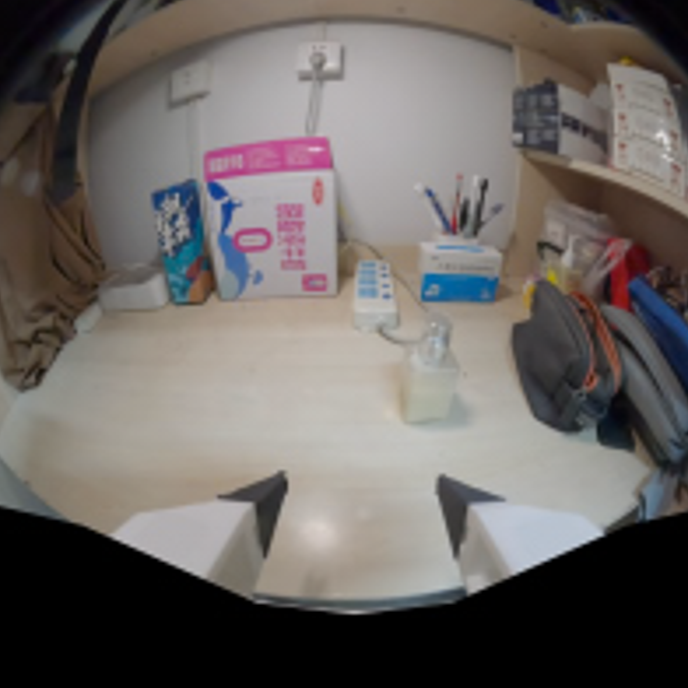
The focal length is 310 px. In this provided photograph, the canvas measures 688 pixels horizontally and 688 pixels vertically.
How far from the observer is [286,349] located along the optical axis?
1.383 ft

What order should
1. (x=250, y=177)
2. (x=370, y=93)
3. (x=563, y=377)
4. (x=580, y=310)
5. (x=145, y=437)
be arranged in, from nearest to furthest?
(x=563, y=377)
(x=145, y=437)
(x=580, y=310)
(x=250, y=177)
(x=370, y=93)

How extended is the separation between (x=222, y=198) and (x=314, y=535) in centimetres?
48.6

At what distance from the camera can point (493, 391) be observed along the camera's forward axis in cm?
34.0

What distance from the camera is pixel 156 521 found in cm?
7.5

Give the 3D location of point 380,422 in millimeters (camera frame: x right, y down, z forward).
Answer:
(38, 83, 311)

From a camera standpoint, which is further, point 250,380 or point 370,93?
point 370,93

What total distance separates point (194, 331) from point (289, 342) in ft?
0.564

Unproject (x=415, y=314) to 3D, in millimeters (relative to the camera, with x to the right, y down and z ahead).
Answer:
(117, -49, 490)

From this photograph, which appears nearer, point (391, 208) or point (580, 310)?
point (580, 310)

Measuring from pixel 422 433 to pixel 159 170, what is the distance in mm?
766

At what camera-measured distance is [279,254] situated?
19.49 inches

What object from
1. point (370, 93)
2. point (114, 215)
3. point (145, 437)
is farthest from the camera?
point (114, 215)

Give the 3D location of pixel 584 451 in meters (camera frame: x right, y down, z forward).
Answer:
(0.266, 0.122, 0.246)

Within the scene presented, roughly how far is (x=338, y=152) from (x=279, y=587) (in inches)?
27.24

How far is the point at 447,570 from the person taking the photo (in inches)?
7.02

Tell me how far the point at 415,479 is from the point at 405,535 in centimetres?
5.7

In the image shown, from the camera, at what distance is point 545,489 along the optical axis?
22.1cm

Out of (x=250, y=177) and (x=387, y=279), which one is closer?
(x=250, y=177)

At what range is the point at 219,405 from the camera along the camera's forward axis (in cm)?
33.3

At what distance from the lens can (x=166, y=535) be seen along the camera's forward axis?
6.9 centimetres

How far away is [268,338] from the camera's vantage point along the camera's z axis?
1.452 feet

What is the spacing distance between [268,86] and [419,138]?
0.347 metres
